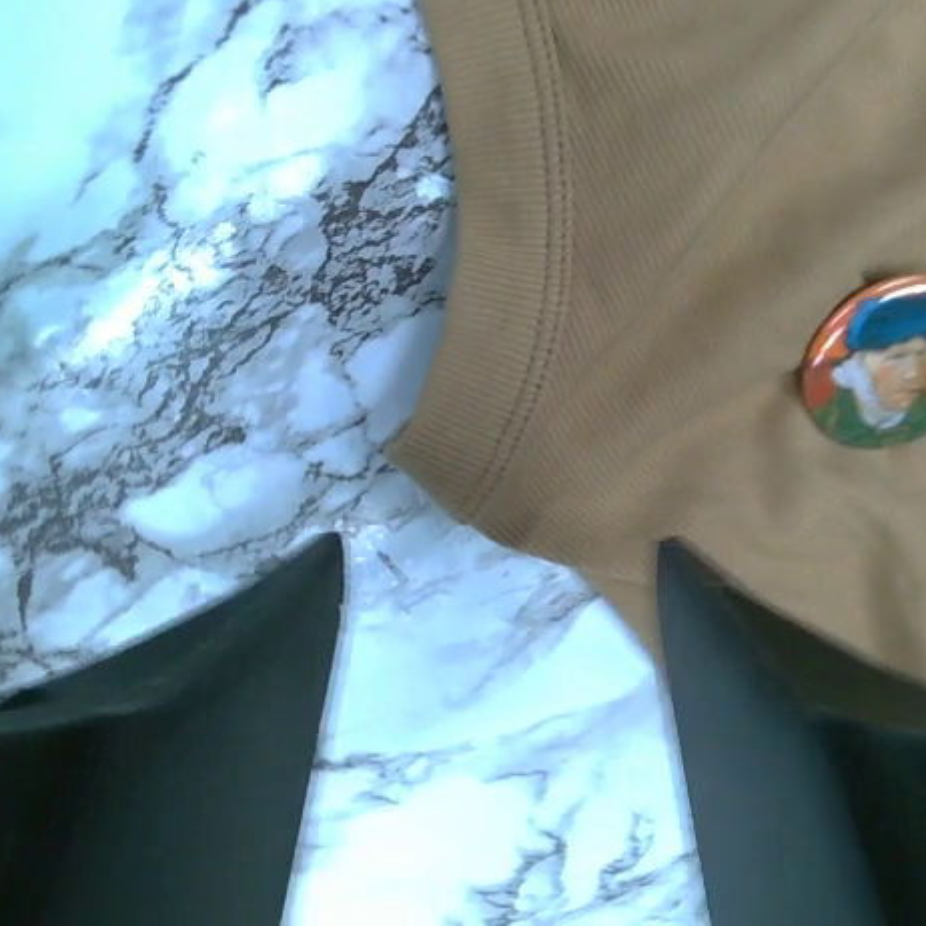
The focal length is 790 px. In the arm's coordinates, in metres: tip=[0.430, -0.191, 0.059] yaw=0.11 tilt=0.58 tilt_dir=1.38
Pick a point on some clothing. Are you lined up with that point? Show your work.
Clothing: at (698, 149)
Going straight down, the gripper lands at: (483, 508)
Offset right in the picture ≈ 0.044 m
Offset up in the picture ≈ 0.074 m
Picture right, in the arm's axes = (cos(yaw), sin(yaw)) = (cos(0.11), sin(0.11)) = (0.994, 0.110)
Picture up, in the arm's axes = (-sin(yaw), cos(yaw)) = (-0.110, 0.994)
Move = offset right × picture right + offset up × picture up = 0.044 × (0.994, 0.110) + 0.074 × (-0.110, 0.994) = (0.036, 0.078) m
Target = tip + move = (0.430, -0.191) + (0.036, 0.078) = (0.466, -0.113) m
Distance to move = √(0.036² + 0.078²) = 0.086 m
Lined up (within 0.02 m)? 0.086 ≥ 0.02, so no
